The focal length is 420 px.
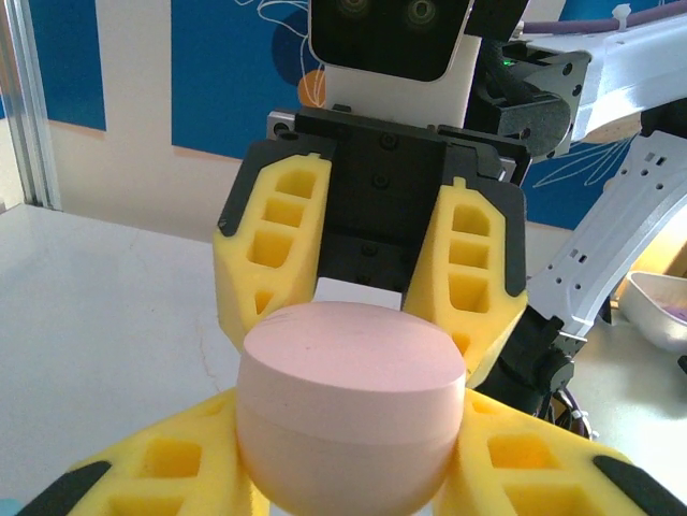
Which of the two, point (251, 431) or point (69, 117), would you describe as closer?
point (251, 431)

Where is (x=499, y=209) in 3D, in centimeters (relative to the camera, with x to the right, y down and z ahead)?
(4.5, -1.4, 12.3)

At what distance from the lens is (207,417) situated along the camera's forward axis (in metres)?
0.075

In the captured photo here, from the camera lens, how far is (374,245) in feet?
0.541

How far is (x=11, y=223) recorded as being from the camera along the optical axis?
64.2 cm

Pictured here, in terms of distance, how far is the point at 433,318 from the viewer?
104 mm

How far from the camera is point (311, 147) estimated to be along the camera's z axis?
0.135 meters

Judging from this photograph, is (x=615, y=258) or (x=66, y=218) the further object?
(x=66, y=218)

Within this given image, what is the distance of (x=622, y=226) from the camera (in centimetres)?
38.0

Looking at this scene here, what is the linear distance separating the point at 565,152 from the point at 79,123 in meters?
0.743

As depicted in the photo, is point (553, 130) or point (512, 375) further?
point (512, 375)

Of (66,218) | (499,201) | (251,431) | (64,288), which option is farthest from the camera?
(66,218)

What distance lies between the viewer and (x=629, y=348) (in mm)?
673

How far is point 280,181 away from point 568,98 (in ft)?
0.647

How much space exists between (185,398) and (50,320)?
20.1 cm

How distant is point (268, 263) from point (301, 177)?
1.13 inches

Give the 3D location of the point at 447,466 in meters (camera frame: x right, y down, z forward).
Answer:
(0.017, 0.034, 0.069)

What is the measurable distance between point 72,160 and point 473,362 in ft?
2.726

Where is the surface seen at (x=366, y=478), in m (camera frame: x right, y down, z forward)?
(0.003, 0.033, 0.062)

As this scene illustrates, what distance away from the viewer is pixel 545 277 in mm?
421

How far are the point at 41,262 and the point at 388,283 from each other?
1.944 feet

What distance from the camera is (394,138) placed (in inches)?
5.48

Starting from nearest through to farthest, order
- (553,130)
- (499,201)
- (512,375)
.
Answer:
(499,201) < (553,130) < (512,375)
